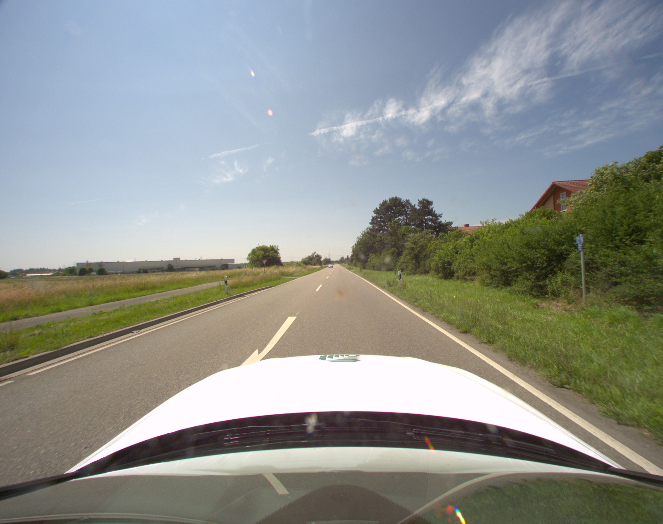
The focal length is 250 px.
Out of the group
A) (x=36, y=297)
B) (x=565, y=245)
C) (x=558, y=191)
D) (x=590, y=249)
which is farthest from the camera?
(x=558, y=191)

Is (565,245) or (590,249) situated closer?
(590,249)

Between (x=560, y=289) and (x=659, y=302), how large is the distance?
243cm

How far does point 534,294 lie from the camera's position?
8992mm

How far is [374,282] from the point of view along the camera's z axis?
18.3 metres

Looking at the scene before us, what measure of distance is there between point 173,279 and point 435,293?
2314 cm

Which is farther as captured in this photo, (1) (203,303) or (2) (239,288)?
(2) (239,288)

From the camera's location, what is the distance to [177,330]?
639cm

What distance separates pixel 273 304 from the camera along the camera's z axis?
975cm

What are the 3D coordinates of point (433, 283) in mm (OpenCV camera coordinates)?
(6306, 1502, 16121)

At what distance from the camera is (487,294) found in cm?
1007

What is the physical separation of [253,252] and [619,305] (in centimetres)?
4893

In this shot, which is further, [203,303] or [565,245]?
[203,303]

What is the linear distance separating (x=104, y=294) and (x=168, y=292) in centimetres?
338

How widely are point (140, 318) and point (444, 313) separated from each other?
29.3ft

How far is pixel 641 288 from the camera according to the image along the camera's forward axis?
5673mm

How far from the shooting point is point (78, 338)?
18.1 ft

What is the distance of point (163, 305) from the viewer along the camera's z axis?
31.2 feet

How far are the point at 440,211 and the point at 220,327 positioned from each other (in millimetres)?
33087

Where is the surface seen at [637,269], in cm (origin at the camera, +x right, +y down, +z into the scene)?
(685, 20, 565)

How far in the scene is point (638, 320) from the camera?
17.2 feet

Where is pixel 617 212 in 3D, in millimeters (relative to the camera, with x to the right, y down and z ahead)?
(7822, -1320, 6886)

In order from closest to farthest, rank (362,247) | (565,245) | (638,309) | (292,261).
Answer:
(638,309) < (565,245) < (292,261) < (362,247)
